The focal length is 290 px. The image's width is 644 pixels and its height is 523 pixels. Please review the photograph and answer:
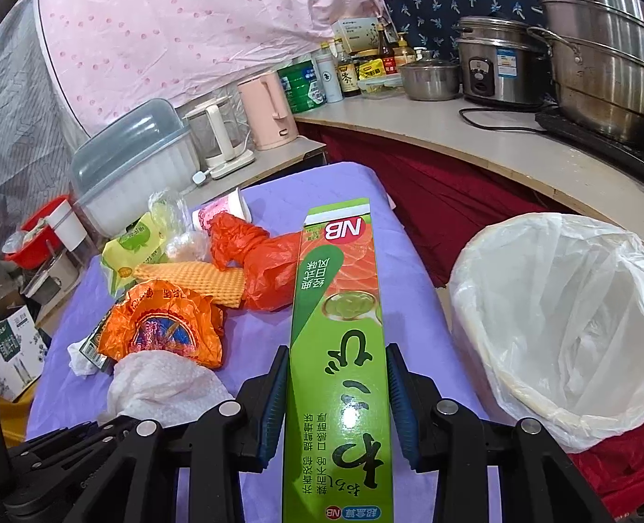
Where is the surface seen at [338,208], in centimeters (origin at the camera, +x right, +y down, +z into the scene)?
(0.9, -3.0, 16.0)

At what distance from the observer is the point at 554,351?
12.34 inches

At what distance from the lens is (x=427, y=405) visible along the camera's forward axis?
2.96 inches

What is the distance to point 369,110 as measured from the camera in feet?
2.37

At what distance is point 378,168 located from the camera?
766 millimetres

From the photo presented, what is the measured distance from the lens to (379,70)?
2.895 ft

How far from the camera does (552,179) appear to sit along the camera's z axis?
0.29m

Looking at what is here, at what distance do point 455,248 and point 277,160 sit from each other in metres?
0.52

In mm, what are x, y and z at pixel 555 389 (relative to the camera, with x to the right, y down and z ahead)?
(358, 191, 299)

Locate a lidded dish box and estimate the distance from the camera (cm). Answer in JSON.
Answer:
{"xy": [137, 157], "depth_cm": 61.3}

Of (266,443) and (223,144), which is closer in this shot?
(266,443)

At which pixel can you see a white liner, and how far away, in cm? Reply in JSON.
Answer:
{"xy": [568, 320], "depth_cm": 28.2}

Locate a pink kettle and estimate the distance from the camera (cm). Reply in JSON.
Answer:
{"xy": [268, 110], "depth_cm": 77.0}

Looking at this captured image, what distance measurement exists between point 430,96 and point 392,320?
2.391ft

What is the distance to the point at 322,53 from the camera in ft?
3.13

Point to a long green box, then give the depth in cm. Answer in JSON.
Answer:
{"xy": [337, 320], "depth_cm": 11.5}

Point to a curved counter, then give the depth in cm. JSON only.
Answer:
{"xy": [498, 143], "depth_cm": 39.9}

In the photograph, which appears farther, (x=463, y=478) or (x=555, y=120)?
(x=555, y=120)

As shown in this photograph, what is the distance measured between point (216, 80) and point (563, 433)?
1142 millimetres

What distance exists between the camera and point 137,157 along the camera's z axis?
0.61m

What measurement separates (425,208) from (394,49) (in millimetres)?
720

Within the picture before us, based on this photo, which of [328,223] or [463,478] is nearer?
[463,478]
